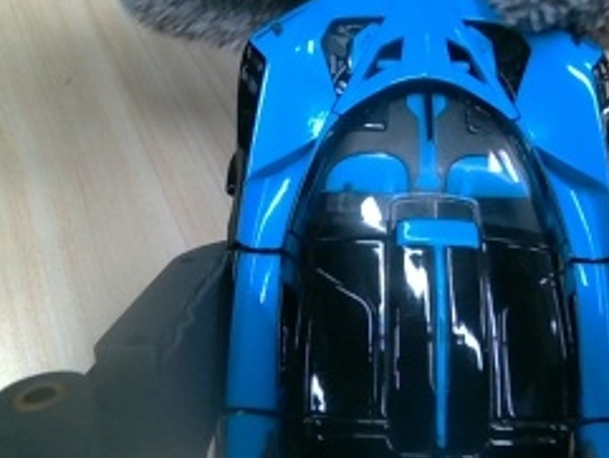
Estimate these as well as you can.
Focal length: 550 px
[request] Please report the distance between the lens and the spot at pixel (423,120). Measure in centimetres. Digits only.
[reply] 8.6
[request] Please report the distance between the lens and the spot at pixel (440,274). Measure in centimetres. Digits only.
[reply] 7.8
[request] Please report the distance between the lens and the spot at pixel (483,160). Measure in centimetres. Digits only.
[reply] 8.3
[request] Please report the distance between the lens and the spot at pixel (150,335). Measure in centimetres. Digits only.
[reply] 6.8
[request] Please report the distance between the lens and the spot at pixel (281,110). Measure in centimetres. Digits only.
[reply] 8.9
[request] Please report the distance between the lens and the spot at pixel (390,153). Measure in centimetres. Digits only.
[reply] 8.5
